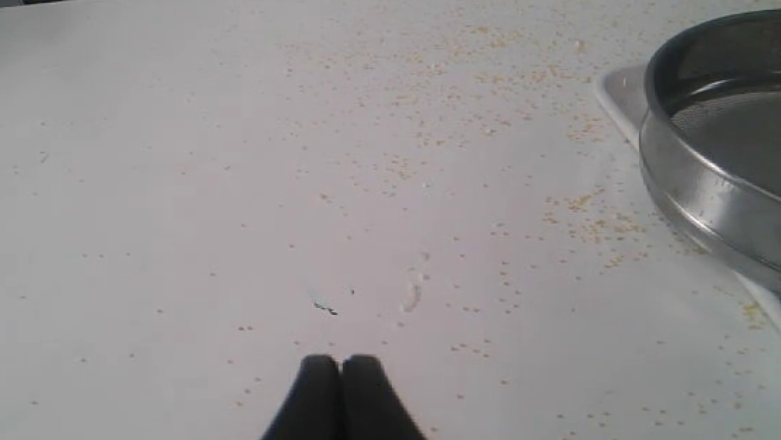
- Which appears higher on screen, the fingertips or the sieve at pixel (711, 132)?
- The sieve at pixel (711, 132) is higher in the 2D image.
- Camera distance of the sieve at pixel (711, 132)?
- It's 407 millimeters away.
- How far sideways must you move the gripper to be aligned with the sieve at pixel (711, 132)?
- It comes to 221 millimeters right.
